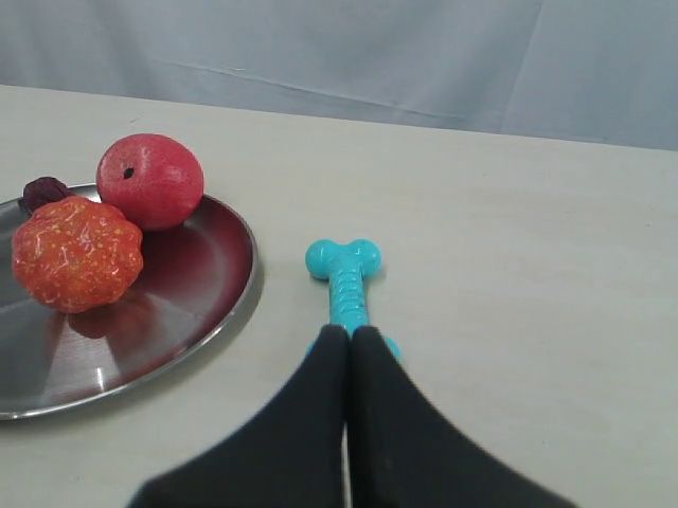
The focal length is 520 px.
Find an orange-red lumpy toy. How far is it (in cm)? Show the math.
Location: (76, 251)
Edge pixels: (34, 214), (121, 296)
Span in the image = √((121 - 34)² + (296 - 214)²) = 120 px
Physical span ≈ 8.1 cm
Distance = focal length × physical span / span in the image = 520 × 8.1 / 120 = 35.1 cm
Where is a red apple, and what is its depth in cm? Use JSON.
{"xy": [149, 175], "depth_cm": 42.5}
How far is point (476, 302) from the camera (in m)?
0.410
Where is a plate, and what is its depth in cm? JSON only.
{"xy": [61, 362], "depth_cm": 34.3}
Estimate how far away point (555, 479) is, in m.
0.291
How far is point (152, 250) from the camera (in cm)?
44.5
